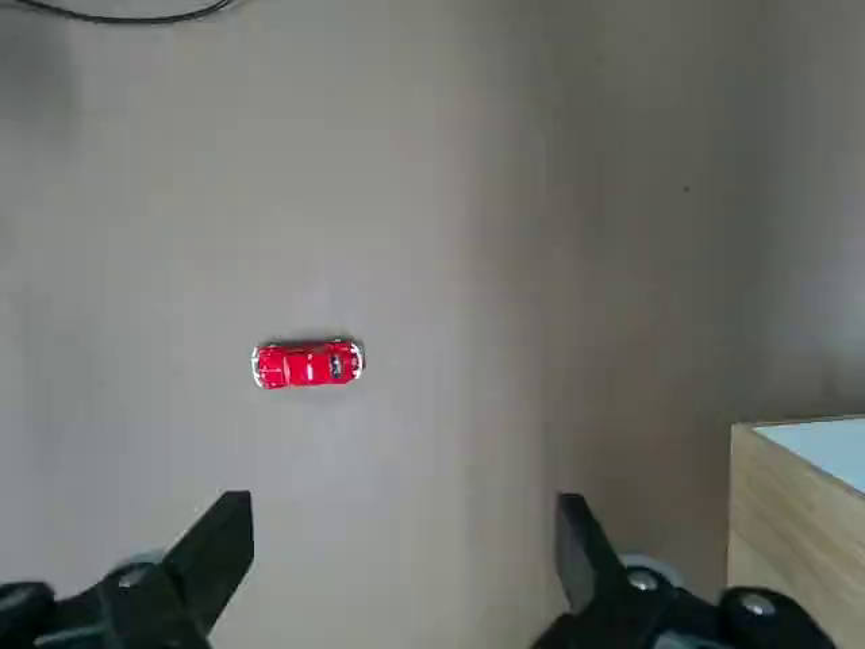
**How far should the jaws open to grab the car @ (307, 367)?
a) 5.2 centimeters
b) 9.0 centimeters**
a) 5.2 centimeters

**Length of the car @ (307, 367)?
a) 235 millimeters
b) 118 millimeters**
b) 118 millimeters

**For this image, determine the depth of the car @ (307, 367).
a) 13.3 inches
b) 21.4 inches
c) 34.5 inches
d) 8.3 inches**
b) 21.4 inches

